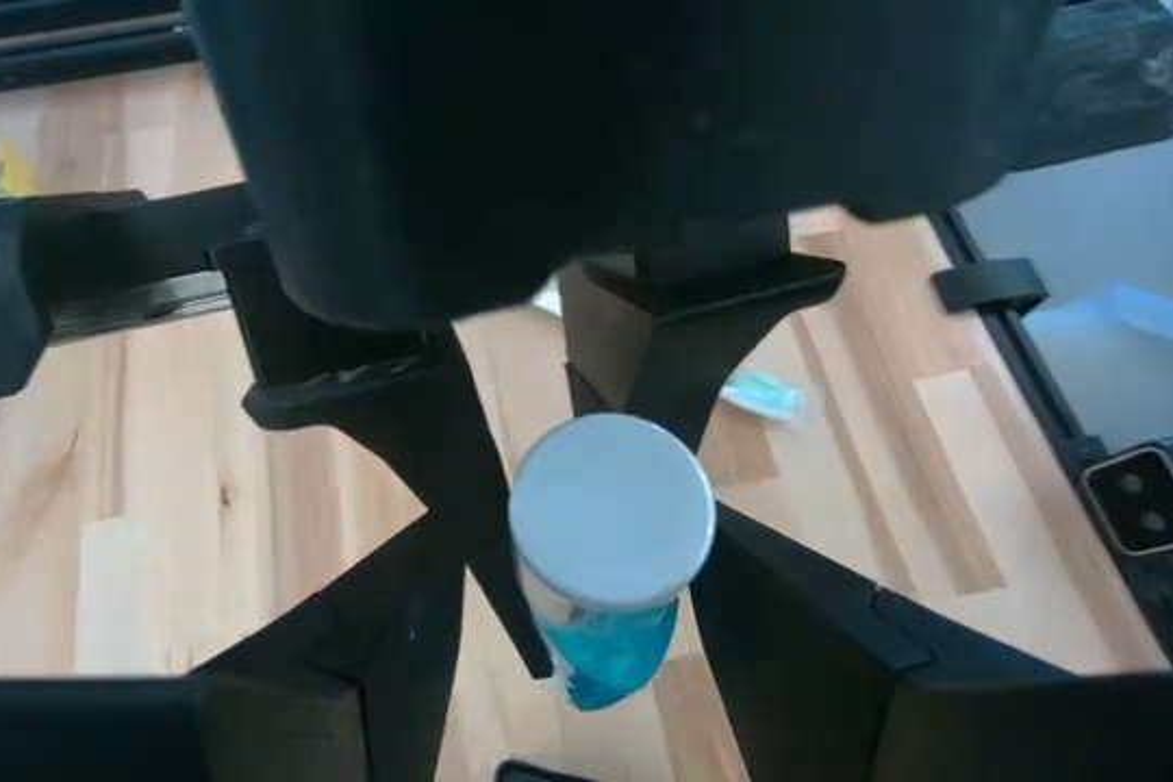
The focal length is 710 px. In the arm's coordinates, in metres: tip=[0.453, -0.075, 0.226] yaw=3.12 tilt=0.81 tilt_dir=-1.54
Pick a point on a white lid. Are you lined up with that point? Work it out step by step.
White lid: at (611, 502)
Spot straight below the gripper: (582, 520)
Error right in the picture ≈ 0.002 m
Error up in the picture ≈ -0.007 m, after correcting for the viewing angle (in raw pixels, the point is above the landing spot)
Picture right, in the arm's axes = (cos(yaw), sin(yaw)) = (cos(3.12), sin(3.12)) = (-1.000, 0.022)
Picture up, in the arm's axes = (-sin(yaw), cos(yaw)) = (-0.022, -1.000)
Move = error right × picture right + error up × picture up = 0.002 × (-1.000, 0.022) + (-0.007) × (-0.022, -1.000) = (-0.002, 0.007) m
Goal = tip + move = (0.453, -0.075) + (-0.002, 0.007) = (0.451, -0.068) m
Distance to move = √((-0.002)² + 0.007²) = 0.007 m
Lined up (within 0.02 m)? 0.007 < 0.02, so yes
